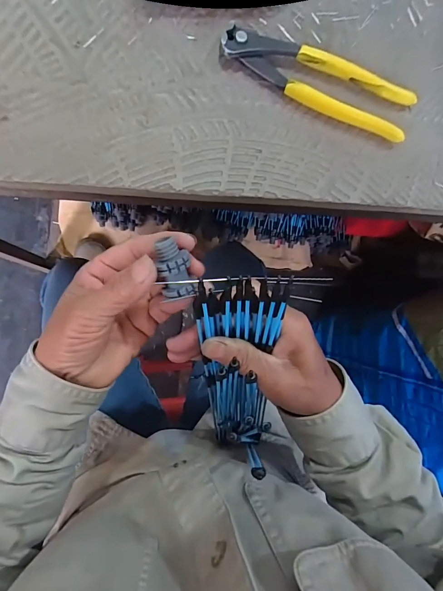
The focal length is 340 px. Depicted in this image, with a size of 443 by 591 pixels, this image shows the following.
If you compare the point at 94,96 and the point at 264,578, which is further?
the point at 94,96

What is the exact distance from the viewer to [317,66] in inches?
11.28

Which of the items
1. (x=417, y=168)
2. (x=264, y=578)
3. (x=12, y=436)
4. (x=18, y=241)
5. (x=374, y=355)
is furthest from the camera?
(x=18, y=241)

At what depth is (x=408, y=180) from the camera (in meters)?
0.29

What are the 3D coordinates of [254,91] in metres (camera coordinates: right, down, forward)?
(0.027, -0.171, 0.287)

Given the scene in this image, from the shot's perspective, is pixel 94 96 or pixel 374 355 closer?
pixel 94 96

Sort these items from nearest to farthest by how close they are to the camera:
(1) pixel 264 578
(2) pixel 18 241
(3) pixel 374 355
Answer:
(1) pixel 264 578 < (3) pixel 374 355 < (2) pixel 18 241

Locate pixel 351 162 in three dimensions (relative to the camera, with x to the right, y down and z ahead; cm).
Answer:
(11.0, -11.2, 29.0)

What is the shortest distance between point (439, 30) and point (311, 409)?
344mm

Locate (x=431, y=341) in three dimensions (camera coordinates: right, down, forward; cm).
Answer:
(33.0, 7.2, 54.0)

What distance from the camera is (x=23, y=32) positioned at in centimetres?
27.2

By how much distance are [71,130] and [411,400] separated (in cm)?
62.5

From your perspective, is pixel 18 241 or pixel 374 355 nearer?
pixel 374 355

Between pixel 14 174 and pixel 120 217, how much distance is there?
0.44 m

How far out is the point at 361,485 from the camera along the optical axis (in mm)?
262

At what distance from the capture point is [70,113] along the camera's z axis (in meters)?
0.27

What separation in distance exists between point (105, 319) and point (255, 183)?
0.16 m

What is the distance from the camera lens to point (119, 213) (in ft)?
2.25

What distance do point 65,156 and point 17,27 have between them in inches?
4.41

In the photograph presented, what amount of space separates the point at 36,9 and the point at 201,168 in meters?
0.18

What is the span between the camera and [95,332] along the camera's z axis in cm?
21.3

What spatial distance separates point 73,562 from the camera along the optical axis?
0.666 ft

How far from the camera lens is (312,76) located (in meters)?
0.29
